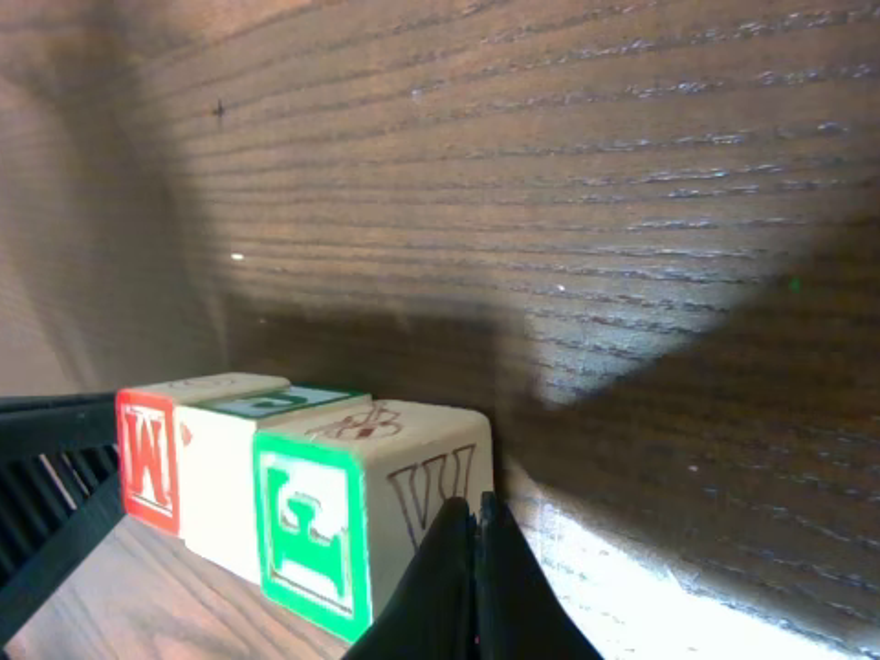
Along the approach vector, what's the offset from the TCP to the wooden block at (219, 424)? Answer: 0.018 metres
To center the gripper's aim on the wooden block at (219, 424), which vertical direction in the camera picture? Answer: Up
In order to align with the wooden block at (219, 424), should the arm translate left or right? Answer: Left
